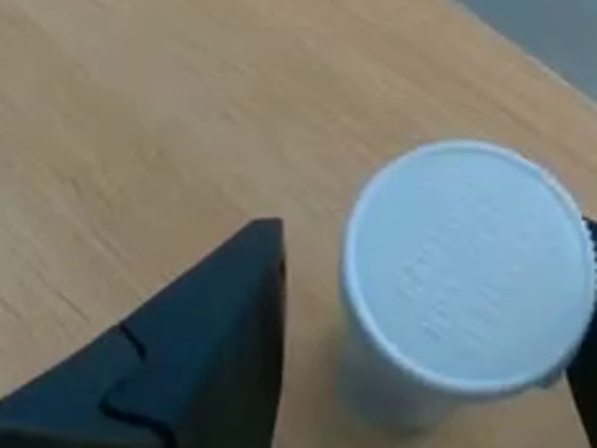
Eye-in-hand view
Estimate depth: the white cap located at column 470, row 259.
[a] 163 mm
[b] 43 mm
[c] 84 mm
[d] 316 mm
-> c
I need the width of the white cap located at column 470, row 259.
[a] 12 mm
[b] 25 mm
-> b
